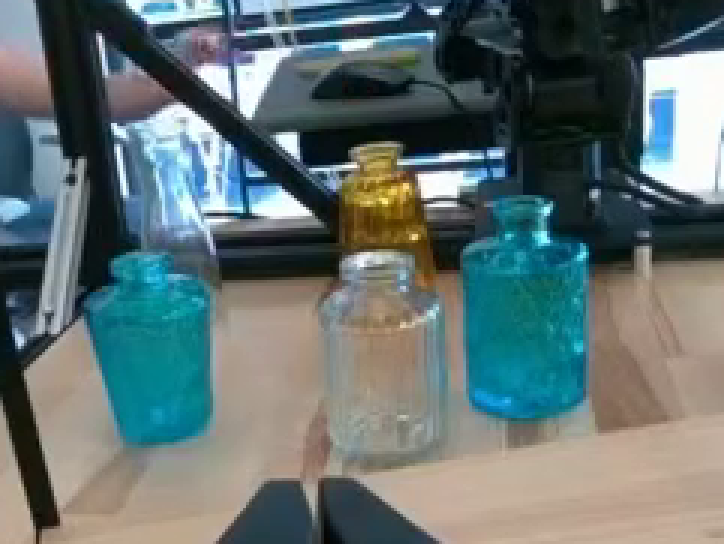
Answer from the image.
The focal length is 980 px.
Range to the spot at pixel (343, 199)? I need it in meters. 0.648 meters
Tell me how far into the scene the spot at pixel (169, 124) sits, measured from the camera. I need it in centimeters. 79.1 centimeters
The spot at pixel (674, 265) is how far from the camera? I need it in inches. 28.7 inches
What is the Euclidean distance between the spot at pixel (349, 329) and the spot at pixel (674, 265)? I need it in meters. 0.344 meters
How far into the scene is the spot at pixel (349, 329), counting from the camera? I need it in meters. 0.469 meters
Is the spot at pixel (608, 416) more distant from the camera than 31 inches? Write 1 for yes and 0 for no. 0
